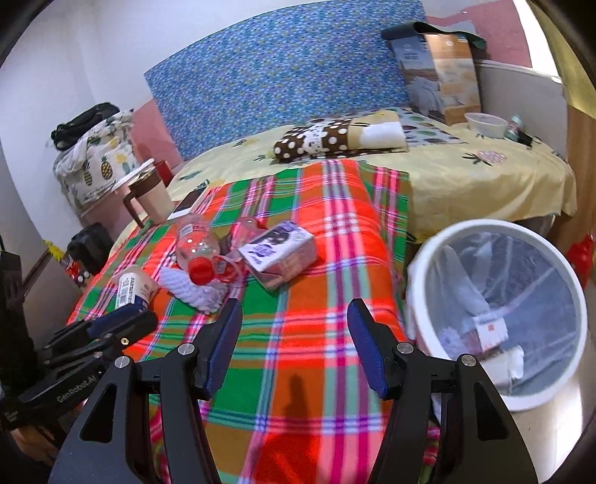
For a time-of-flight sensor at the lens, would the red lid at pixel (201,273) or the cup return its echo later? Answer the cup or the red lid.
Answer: The cup.
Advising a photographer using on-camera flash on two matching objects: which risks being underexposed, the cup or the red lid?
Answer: The cup.
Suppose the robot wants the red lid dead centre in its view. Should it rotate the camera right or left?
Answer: Left.
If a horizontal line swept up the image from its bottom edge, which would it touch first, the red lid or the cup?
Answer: The red lid.
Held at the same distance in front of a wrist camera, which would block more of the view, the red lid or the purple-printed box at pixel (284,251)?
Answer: The purple-printed box.
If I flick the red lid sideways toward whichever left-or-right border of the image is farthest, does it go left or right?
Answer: Right.
